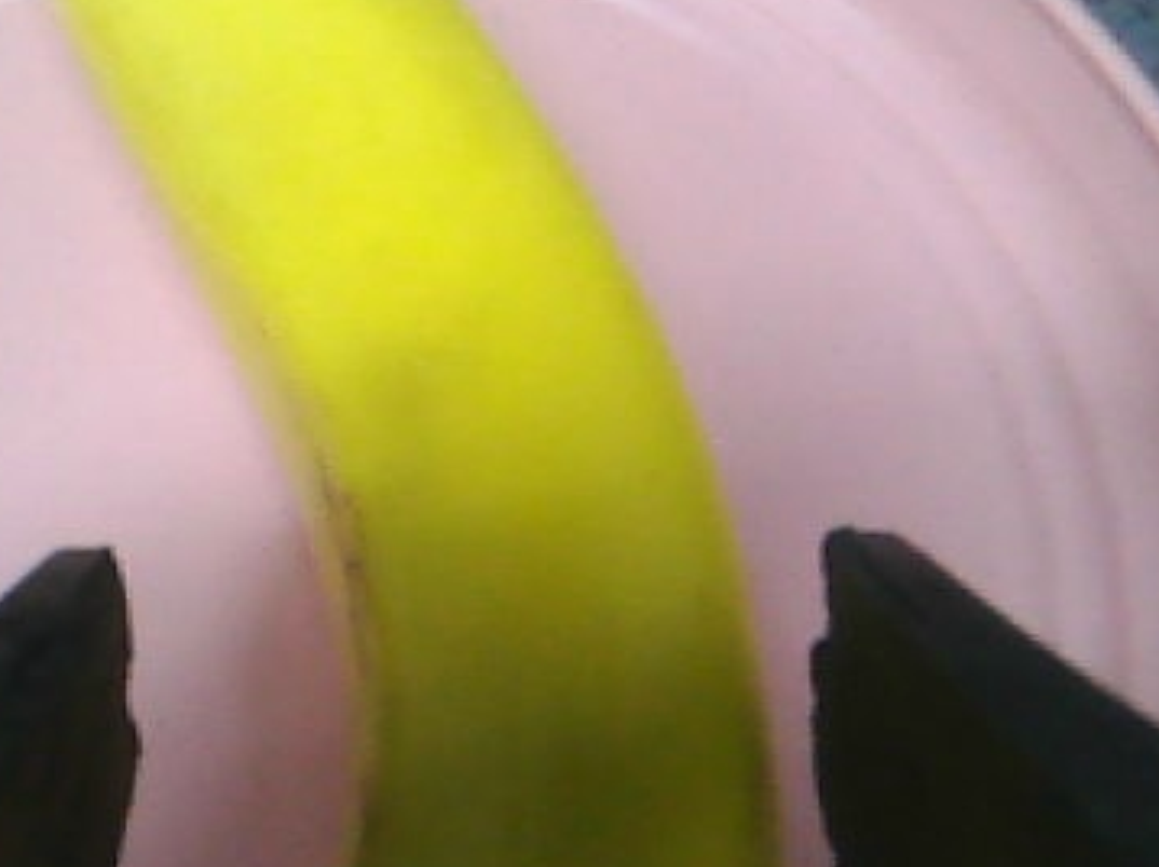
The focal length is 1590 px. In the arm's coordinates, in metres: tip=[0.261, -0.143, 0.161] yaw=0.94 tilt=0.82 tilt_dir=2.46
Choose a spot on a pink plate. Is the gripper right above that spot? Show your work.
Pink plate: pixel (992, 211)
Spot straight below the gripper: (456, 748)
Error right in the image: about 0.065 m
Error up in the image: about 0.069 m
Image right, in the arm's axes = (cos(yaw), sin(yaw)) = (cos(0.94), sin(0.94)) = (0.590, 0.808)
Image up, in the arm's axes = (-sin(yaw), cos(yaw)) = (-0.808, 0.590)
Move = error right * image right + error up * image up = 0.065 * (0.590, 0.808) + 0.069 * (-0.808, 0.590) = (-0.017, 0.093) m
New position = tip + move = (0.261, -0.143) + (-0.017, 0.093) = (0.244, -0.050) m
Distance to move = sqrt((-0.017)^2 + 0.093^2) = 0.095 m
Lined up (within 0.02 m)? 0.095 >= 0.02, so no
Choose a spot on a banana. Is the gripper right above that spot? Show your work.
Banana: pixel (406, 402)
Spot straight below the gripper: (456, 748)
Error right in the image: about -0.004 m
Error up in the image: about 0.028 m
Image right, in the arm's axes = (cos(yaw), sin(yaw)) = (cos(0.94), sin(0.94)) = (0.590, 0.808)
Image up, in the arm's axes = (-sin(yaw), cos(yaw)) = (-0.808, 0.590)
Move = error right * image right + error up * image up = -0.004 * (0.590, 0.808) + 0.028 * (-0.808, 0.590) = (-0.025, 0.013) m
New position = tip + move = (0.261, -0.143) + (-0.025, 0.013) = (0.236, -0.130) m
Distance to move = sqrt((-0.025)^2 + 0.013^2) = 0.028 m
Lined up (within 0.02 m)? 0.028 >= 0.02, so no
